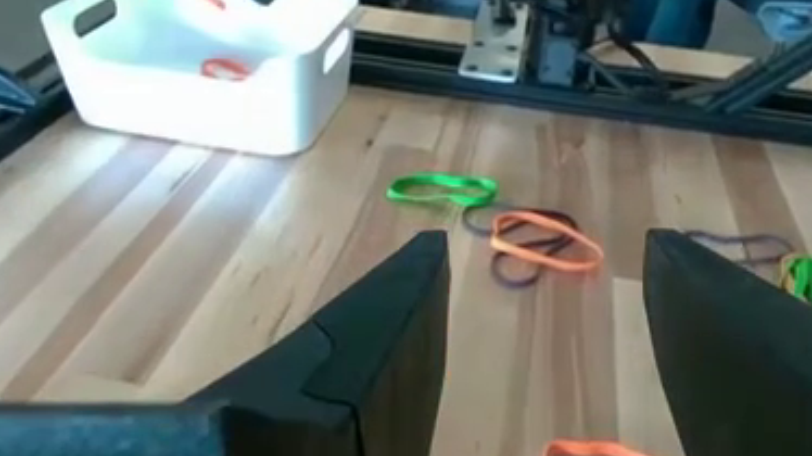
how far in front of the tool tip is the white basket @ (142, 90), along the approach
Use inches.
14.4 in

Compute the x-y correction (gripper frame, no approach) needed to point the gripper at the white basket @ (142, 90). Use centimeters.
left by 25.1 cm, down by 7.4 cm

